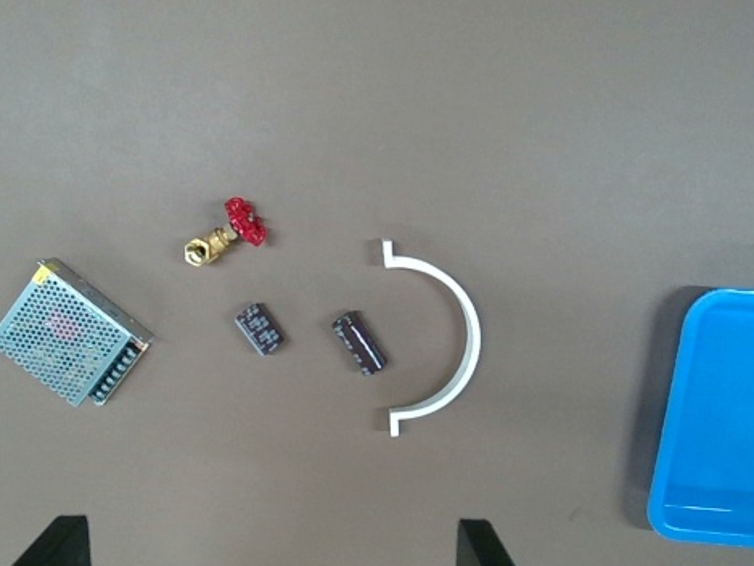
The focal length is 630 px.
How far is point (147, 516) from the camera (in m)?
0.684
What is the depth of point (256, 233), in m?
0.585
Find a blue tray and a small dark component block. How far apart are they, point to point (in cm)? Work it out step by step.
Blue tray: pixel (737, 475), depth ≈ 65.4 cm
Small dark component block: pixel (351, 330), depth ≈ 61.0 cm
Gap in the image plane ≈ 44.0 cm
Depth gap = 65.4 - 61.0 = 4.4 cm
Total distance = √(gap in the image plane² + depth gap²) = √(44.0² + 4.4²) = 44.2 cm
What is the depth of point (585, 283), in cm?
62.1
